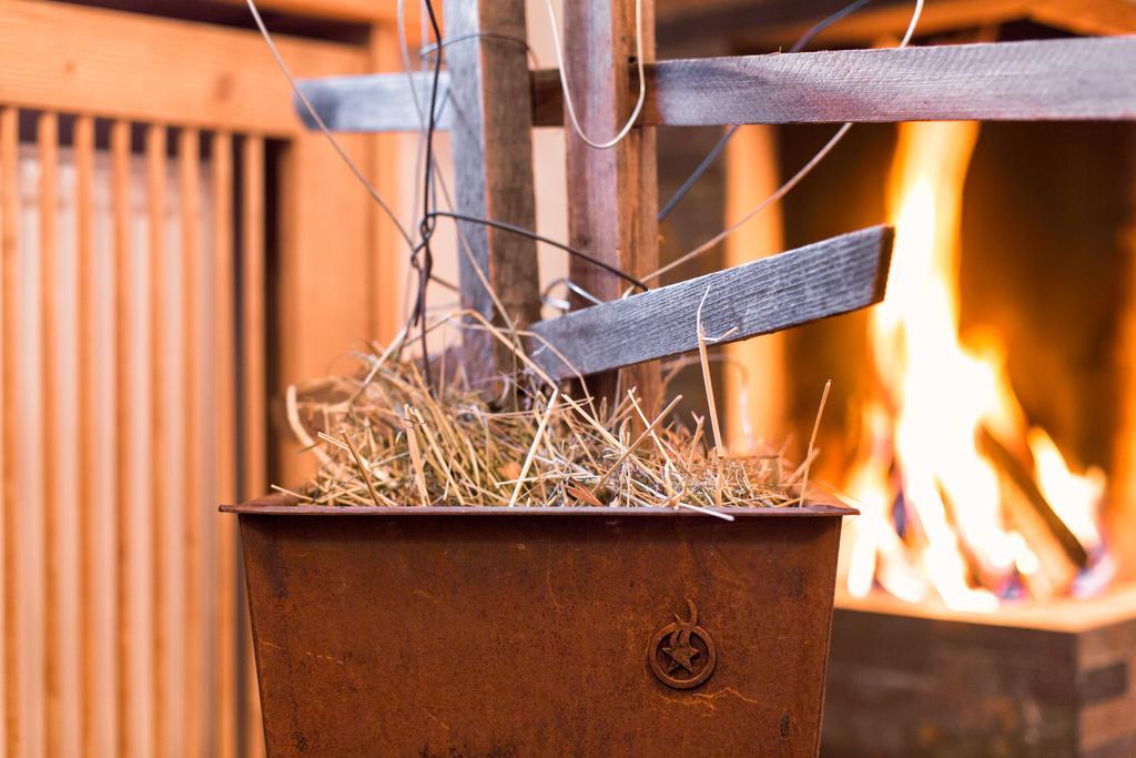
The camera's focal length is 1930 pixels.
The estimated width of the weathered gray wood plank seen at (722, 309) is 3.1 centimeters.
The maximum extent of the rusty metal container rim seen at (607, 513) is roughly 28.9 centimeters.
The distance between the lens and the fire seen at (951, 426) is 176.9 centimeters.
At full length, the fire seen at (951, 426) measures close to 45.1 centimeters.
